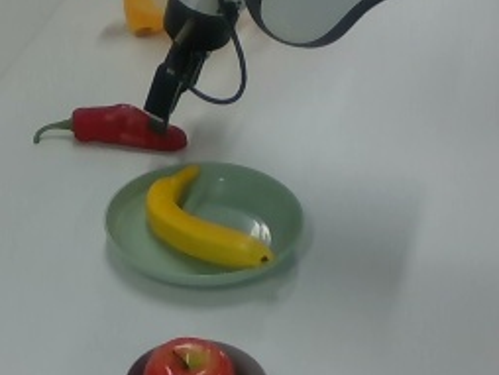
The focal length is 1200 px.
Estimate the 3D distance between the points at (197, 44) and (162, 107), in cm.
7.7
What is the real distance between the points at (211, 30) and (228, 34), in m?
0.028
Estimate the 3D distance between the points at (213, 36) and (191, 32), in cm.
2.2
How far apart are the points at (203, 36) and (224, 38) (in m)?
0.027
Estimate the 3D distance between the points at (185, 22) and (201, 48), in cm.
3.4
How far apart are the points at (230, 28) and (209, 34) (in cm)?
2.5
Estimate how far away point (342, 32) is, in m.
1.056
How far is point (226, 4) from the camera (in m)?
1.171
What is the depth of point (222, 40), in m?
1.224
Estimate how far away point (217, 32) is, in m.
1.208
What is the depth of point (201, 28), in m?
1.203
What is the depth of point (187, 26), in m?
1.208
